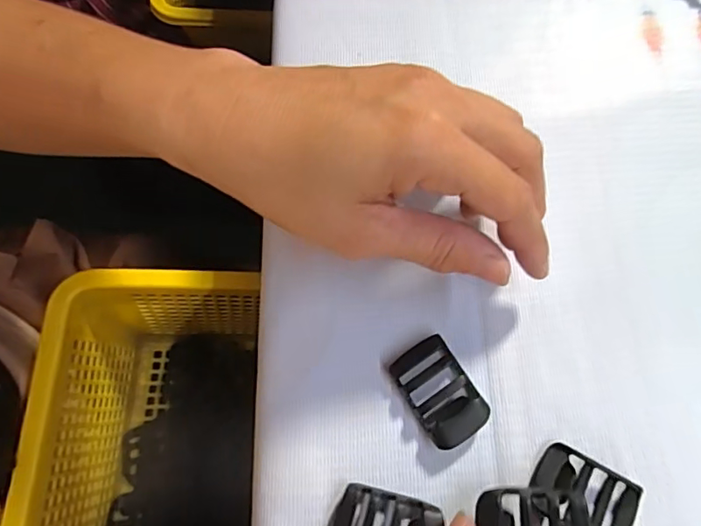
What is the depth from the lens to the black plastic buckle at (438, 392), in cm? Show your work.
Edges: (407, 349), (470, 439)
True span parallel to the image plane ~ 4.3 cm
Apparent span = sqrt((470 - 407)**2 + (439 - 349)**2) = 110 px
Focal length ~ 520 px
Depth = focal length * true span / apparent span = 520 * 4.3 / 110 = 20.3 cm
